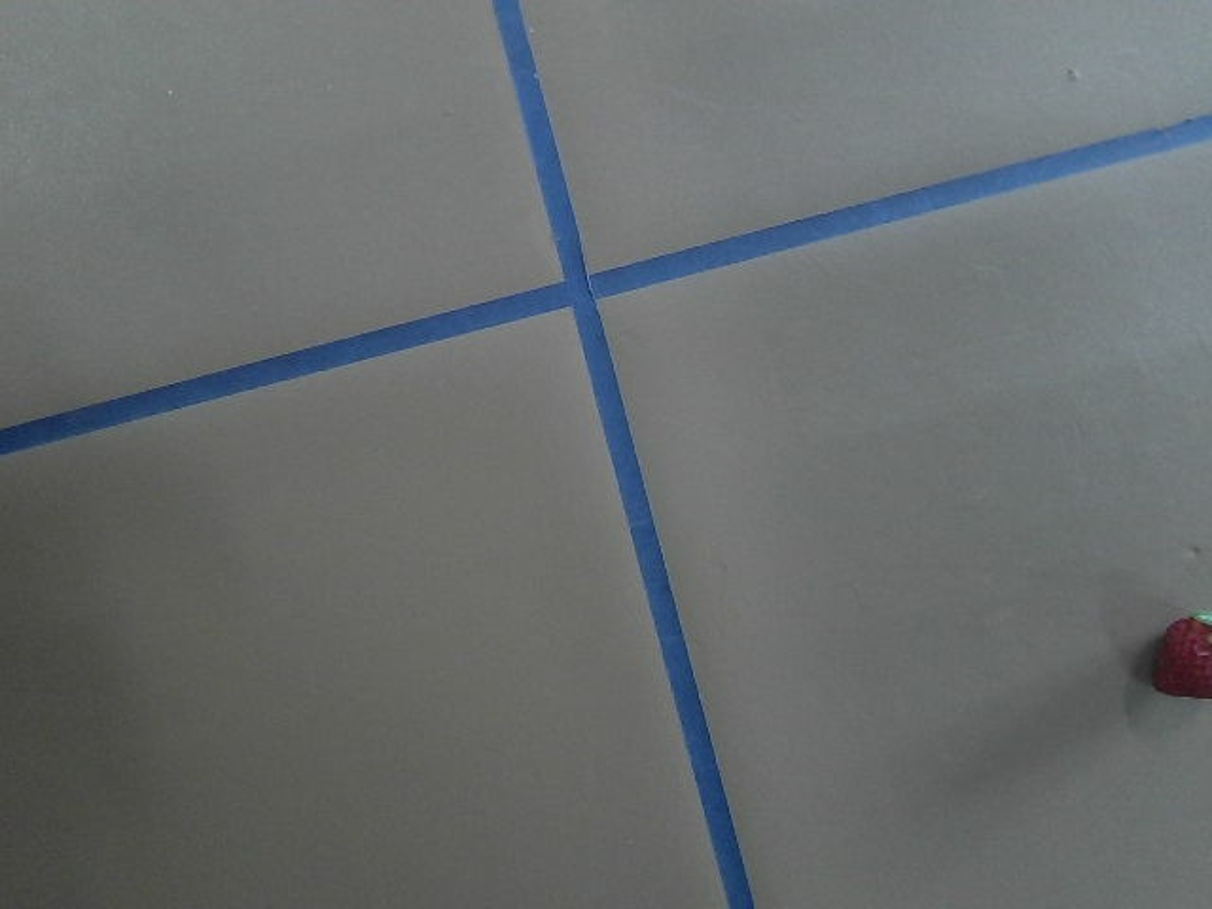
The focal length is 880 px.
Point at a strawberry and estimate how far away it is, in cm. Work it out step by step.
Pixel: (1184, 658)
Edges: (1182, 620), (1182, 695)
Apparent size = 695 - 620 = 75 px
Physical size ≈ 2.8 cm
Depth = focal length × physical size / apparent size = 880 × 2.8 / 75 = 32.9 cm
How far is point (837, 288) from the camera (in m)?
0.34
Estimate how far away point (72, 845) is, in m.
0.34
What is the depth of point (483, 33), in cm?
33.9
